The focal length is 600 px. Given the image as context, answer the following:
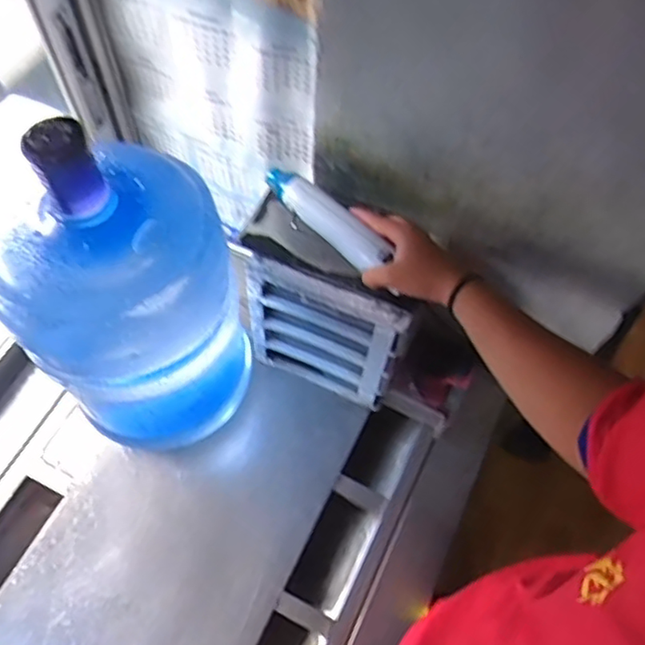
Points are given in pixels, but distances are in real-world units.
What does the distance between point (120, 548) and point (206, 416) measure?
213mm

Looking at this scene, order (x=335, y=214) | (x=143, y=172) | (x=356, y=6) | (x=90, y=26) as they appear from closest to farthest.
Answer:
(x=356, y=6) → (x=143, y=172) → (x=335, y=214) → (x=90, y=26)

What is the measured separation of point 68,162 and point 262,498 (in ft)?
1.79

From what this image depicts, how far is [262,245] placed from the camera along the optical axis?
77.1 centimetres

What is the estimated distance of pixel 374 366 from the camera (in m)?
0.84

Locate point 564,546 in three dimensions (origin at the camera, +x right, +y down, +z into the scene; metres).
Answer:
(0.582, 0.538, 1.442)

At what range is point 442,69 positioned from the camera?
60.0 centimetres

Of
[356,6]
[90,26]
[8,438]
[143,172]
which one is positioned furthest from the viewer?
[8,438]

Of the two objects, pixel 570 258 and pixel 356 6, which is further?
pixel 570 258

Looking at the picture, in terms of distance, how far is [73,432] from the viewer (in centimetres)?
91.4

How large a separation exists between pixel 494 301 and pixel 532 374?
86 millimetres

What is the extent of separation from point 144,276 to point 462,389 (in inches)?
21.03

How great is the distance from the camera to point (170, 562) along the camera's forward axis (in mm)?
821

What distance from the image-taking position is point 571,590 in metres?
0.33

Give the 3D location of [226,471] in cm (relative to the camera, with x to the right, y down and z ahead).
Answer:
(-14.3, 22.2, 89.3)

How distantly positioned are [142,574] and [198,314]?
1.327ft

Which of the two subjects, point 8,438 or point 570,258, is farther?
point 8,438

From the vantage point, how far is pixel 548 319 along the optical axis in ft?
2.85

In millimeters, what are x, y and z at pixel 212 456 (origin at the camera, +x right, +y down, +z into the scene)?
(-166, 202, 907)

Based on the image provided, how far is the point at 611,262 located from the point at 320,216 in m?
0.34

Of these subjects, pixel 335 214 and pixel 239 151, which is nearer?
pixel 335 214

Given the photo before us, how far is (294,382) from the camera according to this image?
3.161ft

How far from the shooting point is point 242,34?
721 mm
